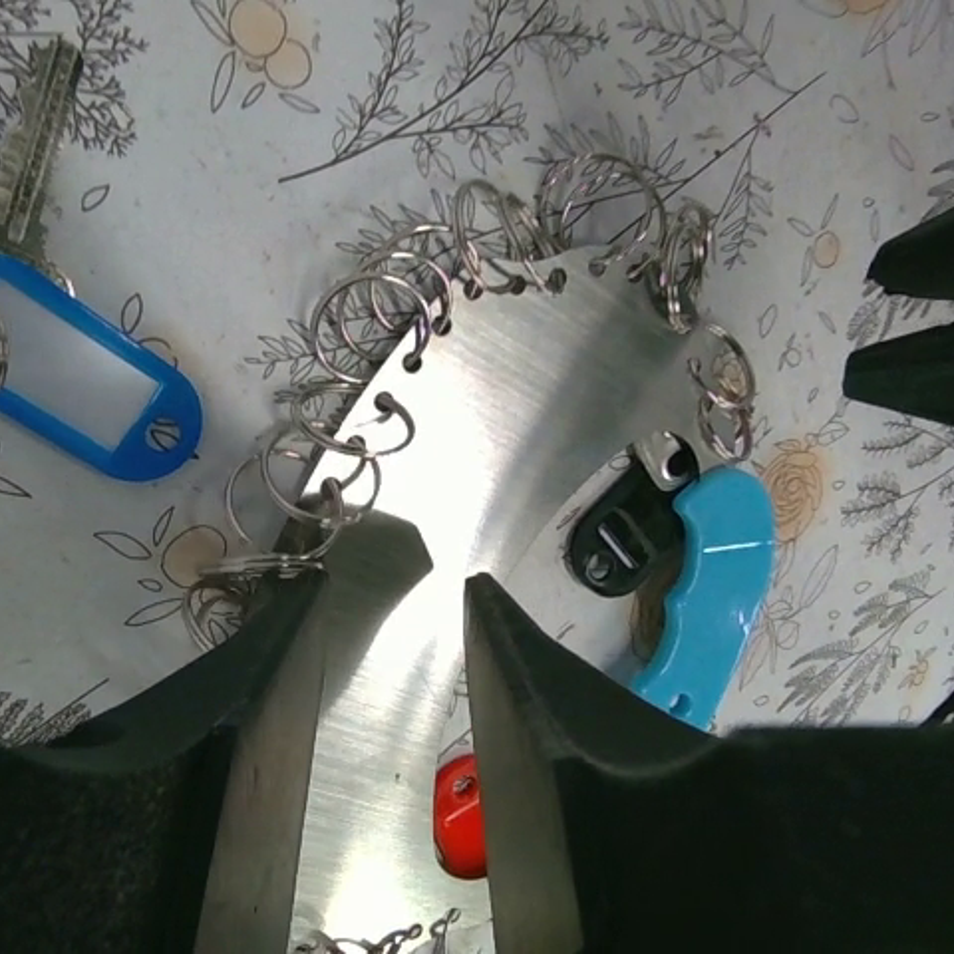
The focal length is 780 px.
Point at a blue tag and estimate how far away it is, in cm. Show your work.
Location: (80, 386)
Edges: (23, 425), (88, 311)
Size in the image = √((88 - 23)² + (425 - 311)²) = 131 px
Physical size ≈ 2.2 cm
Depth = focal length · physical size / size in the image = 780 · 2.2 / 131 = 13.1 cm
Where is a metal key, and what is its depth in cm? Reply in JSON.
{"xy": [0, 223], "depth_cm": 12.1}
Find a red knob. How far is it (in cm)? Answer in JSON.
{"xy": [456, 799], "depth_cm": 18.1}
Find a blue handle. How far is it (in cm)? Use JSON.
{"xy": [726, 507], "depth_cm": 18.5}
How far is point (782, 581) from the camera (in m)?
0.216
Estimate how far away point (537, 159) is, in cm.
15.9
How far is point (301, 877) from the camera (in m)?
0.170
